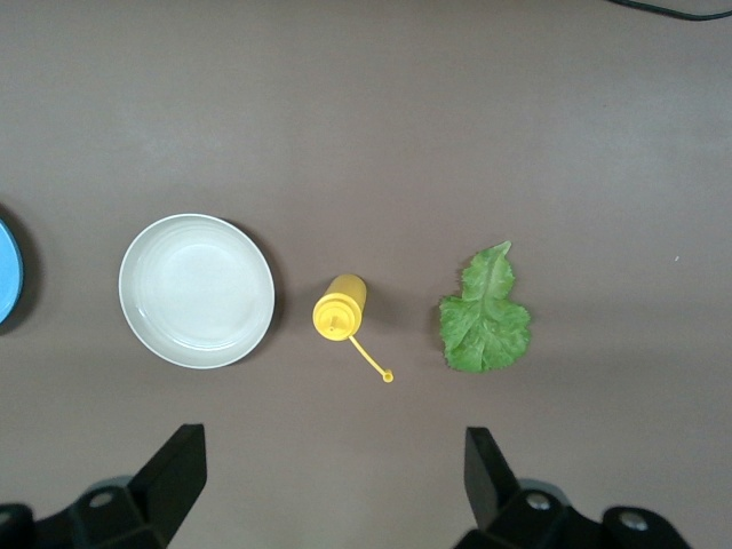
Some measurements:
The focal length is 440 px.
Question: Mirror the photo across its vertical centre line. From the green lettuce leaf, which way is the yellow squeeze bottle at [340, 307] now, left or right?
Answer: right

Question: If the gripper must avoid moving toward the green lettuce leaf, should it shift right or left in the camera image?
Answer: left

